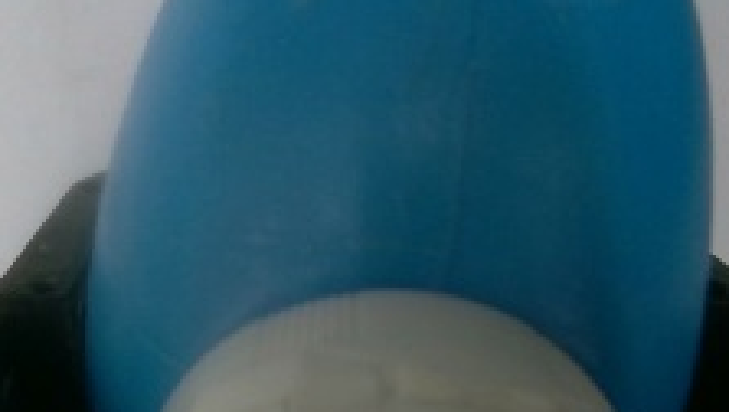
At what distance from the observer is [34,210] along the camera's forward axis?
0.233 m

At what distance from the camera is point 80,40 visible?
0.218 meters

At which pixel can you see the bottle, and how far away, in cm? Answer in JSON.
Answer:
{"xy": [426, 106], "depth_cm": 7.1}

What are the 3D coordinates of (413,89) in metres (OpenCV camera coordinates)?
(0.005, -0.012, 0.071)

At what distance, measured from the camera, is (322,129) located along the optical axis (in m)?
0.070

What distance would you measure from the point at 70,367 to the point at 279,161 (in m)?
0.033

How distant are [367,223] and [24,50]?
192 millimetres

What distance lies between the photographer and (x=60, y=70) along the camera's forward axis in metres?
0.220

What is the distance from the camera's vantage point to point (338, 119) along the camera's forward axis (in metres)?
0.070

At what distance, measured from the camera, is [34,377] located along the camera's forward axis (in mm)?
75

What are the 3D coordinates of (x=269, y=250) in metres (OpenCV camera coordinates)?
(-0.009, 0.004, 0.069)

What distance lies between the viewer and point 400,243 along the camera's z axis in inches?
2.75

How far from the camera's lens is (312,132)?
0.229 ft
